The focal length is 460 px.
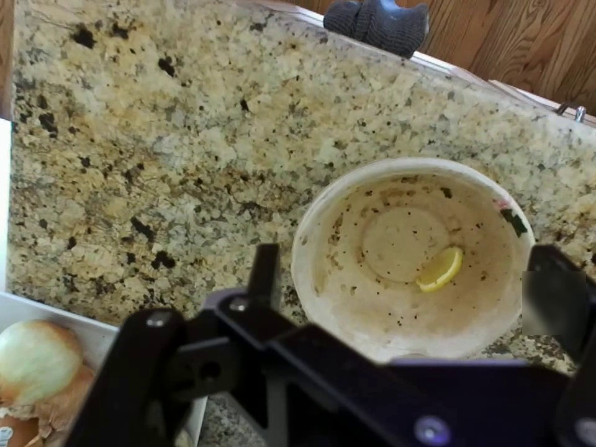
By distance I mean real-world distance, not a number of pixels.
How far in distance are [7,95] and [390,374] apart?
163.0 centimetres

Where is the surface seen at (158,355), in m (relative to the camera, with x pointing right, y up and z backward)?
(-0.029, -0.028, -0.096)

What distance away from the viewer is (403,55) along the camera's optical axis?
480mm

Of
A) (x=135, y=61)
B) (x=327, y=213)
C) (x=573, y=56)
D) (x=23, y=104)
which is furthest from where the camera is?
(x=573, y=56)

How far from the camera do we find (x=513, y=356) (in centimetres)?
47.7

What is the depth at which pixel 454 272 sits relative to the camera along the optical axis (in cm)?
42.0

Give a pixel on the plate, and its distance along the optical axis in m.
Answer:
(91, 338), 0.535 m

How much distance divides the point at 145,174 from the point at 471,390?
0.434 m

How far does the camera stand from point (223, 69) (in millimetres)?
413

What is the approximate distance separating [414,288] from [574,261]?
153 millimetres

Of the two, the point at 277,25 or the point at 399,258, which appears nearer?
the point at 277,25

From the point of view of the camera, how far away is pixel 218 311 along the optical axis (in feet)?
0.373

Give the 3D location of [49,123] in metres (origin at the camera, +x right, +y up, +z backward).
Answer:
(-0.245, 0.099, -0.464)

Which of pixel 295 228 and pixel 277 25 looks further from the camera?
pixel 295 228

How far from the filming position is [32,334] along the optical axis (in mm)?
499

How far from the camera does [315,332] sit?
96 millimetres

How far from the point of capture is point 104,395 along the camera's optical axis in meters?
0.086

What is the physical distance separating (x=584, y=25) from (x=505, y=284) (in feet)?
3.565
